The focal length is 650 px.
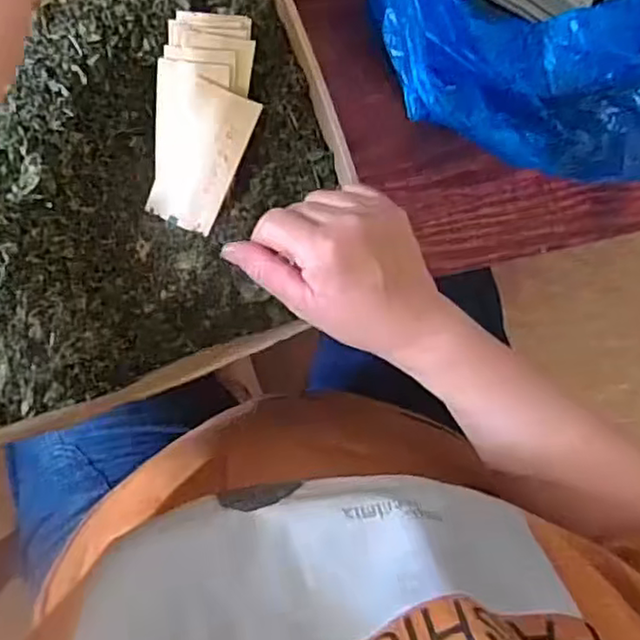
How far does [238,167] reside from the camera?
462mm

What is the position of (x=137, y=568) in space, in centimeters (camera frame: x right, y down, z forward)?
(-8.4, 10.9, 30.6)

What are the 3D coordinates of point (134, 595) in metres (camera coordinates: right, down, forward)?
(-0.081, 0.116, 0.294)

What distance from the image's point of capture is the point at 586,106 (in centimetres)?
51.9

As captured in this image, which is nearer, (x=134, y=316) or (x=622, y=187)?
(x=134, y=316)

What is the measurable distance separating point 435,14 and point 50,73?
11.09 inches

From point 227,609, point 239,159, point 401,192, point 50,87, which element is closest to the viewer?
point 227,609

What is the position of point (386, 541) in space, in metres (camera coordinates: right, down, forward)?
(0.028, 0.097, 0.316)

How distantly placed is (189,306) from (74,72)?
0.610 ft

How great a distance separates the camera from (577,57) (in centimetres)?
48.5

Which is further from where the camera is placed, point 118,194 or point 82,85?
point 118,194

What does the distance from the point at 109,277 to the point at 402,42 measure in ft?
0.86

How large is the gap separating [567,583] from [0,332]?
34.3cm

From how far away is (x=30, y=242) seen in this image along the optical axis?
417 mm

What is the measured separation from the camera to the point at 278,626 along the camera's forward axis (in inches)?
11.45

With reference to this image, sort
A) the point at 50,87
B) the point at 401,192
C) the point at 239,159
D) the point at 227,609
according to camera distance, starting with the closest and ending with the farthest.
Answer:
the point at 227,609
the point at 50,87
the point at 239,159
the point at 401,192

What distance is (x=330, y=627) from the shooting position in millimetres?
289

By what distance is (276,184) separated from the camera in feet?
1.53

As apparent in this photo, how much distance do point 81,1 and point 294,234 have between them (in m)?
0.23

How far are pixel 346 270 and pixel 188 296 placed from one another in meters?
0.16

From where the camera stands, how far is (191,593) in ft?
0.98

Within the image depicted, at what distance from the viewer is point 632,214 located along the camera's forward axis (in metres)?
0.54

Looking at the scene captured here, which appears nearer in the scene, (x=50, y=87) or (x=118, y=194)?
(x=50, y=87)
